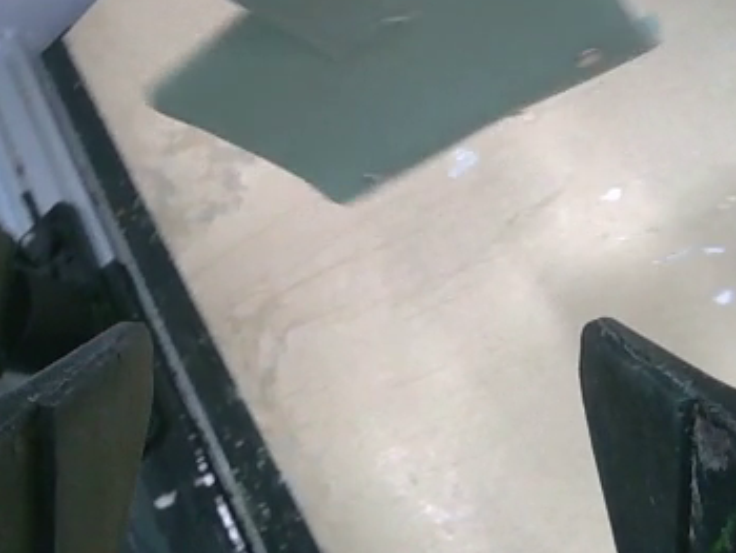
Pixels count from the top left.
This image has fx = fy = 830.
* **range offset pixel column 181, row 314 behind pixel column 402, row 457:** 3.8 inches
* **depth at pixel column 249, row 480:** 18.1 inches
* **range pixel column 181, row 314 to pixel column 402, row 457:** 7.0 inches
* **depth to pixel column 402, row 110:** 8.7 inches
